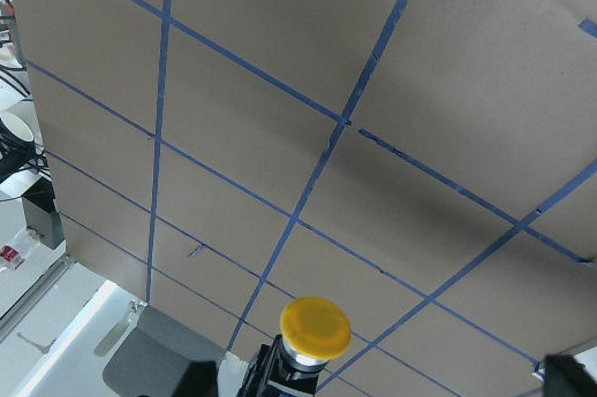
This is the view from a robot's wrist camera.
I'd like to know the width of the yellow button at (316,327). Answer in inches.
1.9 inches
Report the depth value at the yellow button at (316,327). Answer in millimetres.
371 millimetres
